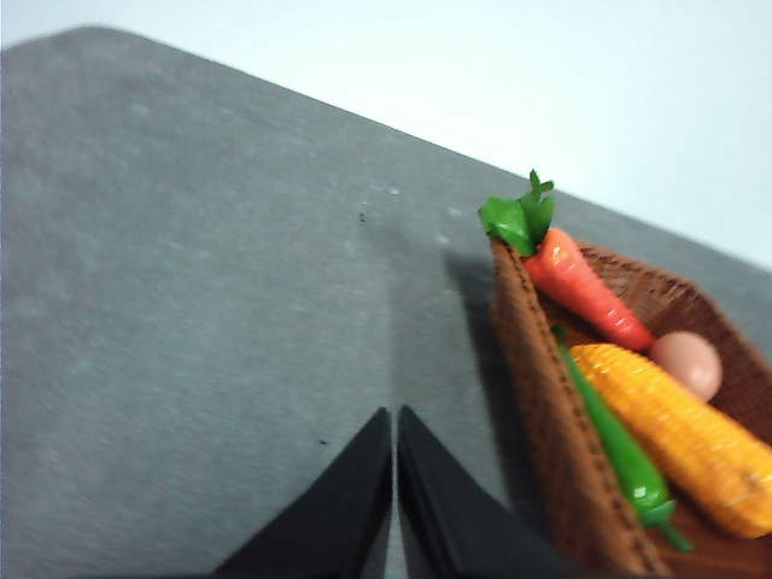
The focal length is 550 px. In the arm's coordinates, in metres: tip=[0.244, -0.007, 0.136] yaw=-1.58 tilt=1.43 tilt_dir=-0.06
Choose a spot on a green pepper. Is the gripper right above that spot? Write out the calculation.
Green pepper: pixel (621, 452)
Where the gripper would land: below the picture
Gap right in the picture ≈ 0.147 m
Gap up in the picture ≈ 0.108 m
Picture right, in the arm's axes = (cos(yaw), sin(yaw)) = (cos(-1.58), sin(-1.58)) = (-0.009, -1.000)
Picture up, in the arm's axes = (-sin(yaw), cos(yaw)) = (1.000, -0.009)
Move = gap right × picture right + gap up × picture up = 0.147 × (-0.009, -1.000) + 0.108 × (1.000, -0.009) = (0.107, -0.148) m
Target = tip + move = (0.244, -0.007) + (0.107, -0.148) = (0.351, -0.155) m
Length of the move = √(0.107² + (-0.148)²) = 0.183 m
Lined up (within 0.02 m)? 0.183 ≥ 0.02, so no
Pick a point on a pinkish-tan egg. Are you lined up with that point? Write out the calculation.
Pinkish-tan egg: pixel (688, 363)
Where the gripper would land: below the picture
Gap right in the picture ≈ 0.231 m
Gap up in the picture ≈ 0.207 m
Picture right, in the arm's axes = (cos(yaw), sin(yaw)) = (cos(-1.58), sin(-1.58)) = (-0.009, -1.000)
Picture up, in the arm's axes = (-sin(yaw), cos(yaw)) = (1.000, -0.009)
Move = gap right × picture right + gap up × picture up = 0.231 × (-0.009, -1.000) + 0.207 × (1.000, -0.009) = (0.205, -0.233) m
Target = tip + move = (0.244, -0.007) + (0.205, -0.233) = (0.449, -0.240) m
Length of the move = √(0.205² + (-0.233)²) = 0.310 m
Lined up (within 0.02 m)? 0.310 ≥ 0.02, so no
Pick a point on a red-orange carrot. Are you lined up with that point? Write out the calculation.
Red-orange carrot: pixel (585, 291)
Where the gripper would land: below the picture
Gap right in the picture ≈ 0.163 m
Gap up in the picture ≈ 0.250 m
Picture right, in the arm's axes = (cos(yaw), sin(yaw)) = (cos(-1.58), sin(-1.58)) = (-0.009, -1.000)
Picture up, in the arm's axes = (-sin(yaw), cos(yaw)) = (1.000, -0.009)
Move = gap right × picture right + gap up × picture up = 0.163 × (-0.009, -1.000) + 0.250 × (1.000, -0.009) = (0.249, -0.165) m
Target = tip + move = (0.244, -0.007) + (0.249, -0.165) = (0.493, -0.172) m
Length of the move = √(0.249² + (-0.165)²) = 0.299 m
Lined up (within 0.02 m)? 0.299 ≥ 0.02, so no
